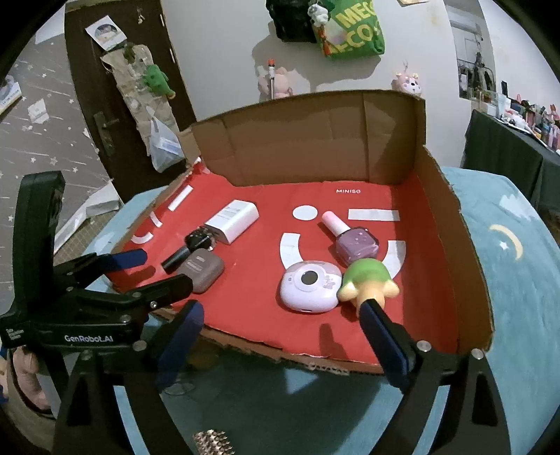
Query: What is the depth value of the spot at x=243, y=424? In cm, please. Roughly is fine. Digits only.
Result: 11
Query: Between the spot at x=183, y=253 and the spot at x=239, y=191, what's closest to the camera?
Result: spot at x=183, y=253
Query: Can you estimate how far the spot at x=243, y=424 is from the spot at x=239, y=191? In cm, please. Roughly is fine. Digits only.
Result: 33
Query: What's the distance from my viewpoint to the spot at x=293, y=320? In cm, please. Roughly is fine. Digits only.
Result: 17
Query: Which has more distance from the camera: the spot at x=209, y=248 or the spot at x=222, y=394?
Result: spot at x=209, y=248
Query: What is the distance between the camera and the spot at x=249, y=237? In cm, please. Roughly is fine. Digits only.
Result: 26
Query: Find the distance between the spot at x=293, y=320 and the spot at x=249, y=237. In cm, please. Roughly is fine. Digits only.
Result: 12
